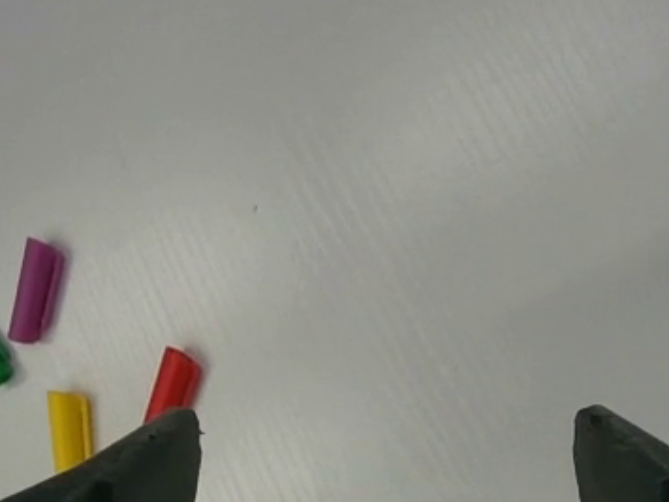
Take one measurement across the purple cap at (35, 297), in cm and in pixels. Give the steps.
Actual span ≈ 4.1 cm
Opposite edges: (27, 343), (46, 244)
Span in the image = √((46 - 27)² + (343 - 244)²) = 101 px
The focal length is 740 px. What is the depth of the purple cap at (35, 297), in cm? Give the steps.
Depth = focal length · actual span / span in the image = 740 · 4.1 / 101 = 30.0 cm
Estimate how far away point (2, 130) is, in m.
0.30
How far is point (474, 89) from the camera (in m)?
0.26
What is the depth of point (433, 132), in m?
0.26
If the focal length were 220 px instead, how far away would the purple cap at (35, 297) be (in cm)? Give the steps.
Depth = focal length · actual span / span in the image = 220 · 4.1 / 101 = 8.9 cm
